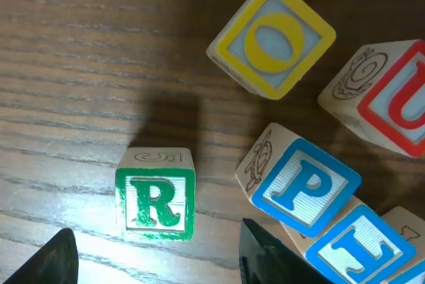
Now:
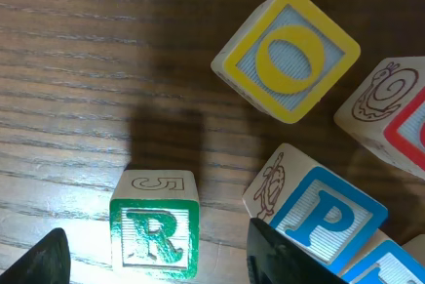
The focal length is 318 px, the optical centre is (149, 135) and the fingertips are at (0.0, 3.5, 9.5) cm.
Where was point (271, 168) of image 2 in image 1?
[260, 144]
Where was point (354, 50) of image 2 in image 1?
[330, 34]
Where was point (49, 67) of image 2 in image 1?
[60, 53]
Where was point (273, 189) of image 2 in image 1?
[261, 161]
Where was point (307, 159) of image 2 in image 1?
[291, 133]
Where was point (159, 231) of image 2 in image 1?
[159, 198]
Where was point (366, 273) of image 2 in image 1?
[342, 234]
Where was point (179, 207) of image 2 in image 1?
[177, 175]
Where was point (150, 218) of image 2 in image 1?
[151, 186]
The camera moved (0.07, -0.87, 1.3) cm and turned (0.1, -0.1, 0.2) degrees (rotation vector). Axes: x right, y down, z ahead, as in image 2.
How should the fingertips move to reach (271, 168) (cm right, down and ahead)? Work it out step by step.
Match in image 1: (260, 144)
Lens distortion: small
Without the rotation = (260, 144) rotated by (-0.1, 0.1, -0.2) degrees = (261, 144)
Parallax in y = 144 - 168 = -24 px
Pixels from centre = 144 - 135 = 9 px
Depth = (focal length · move down - pixels from centre · move ahead) / parallax = (318 · (-0.87) - 9 · 1.3) / (-24) = (-276.66 - 11.7) / (-24) = -288.36 / (-24) = 12.0 cm
Right of the camera = (x - centre x) · depth / focal length = (271 - 149) · 12.0 / 318 = 4.6 cm
Down from the camera = (y - centre y) · depth / focal length = (168 - 135) · 12.0 / 318 = 1.2 cm
Offset = (right, down, depth) - fingertips = (4.6, 1.2, 12.0) - (0.0, 3.5, 9.5) = (4.6, -2.3, 2.5) cm
Between the fingers? no
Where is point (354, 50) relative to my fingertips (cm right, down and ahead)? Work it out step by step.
Match in image 1: (330, 34)
Lens distortion: small
Without the rotation = (330, 34) rotated by (-0.1, 0.1, -0.2) degrees = (330, 34)
Parallax in x = 330 - 354 = -24 px
Pixels from centre = 330 - 149 = 181 px
Depth = (focal length · move right - pixels from centre · move ahead) / parallax = (318 · 0.07 - 181 · 1.3) / (-24) = (22.26 - 235.3) / (-24) = -213.04 / (-24) = 8.9 cm
Right of the camera = (x - centre x) · depth / focal length = (354 - 149) · 8.9 / 318 = 5.7 cm
Down from the camera = (y - centre y) · depth / focal length = (50 - 135) · 8.9 / 318 = -2.4 cm
Offset = (right, down, depth) - fingertips = (5.7, -2.4, 8.9) - (0.0, 3.5, 9.5) = (5.7, -5.9, -0.6) cm
Between the fingers? no
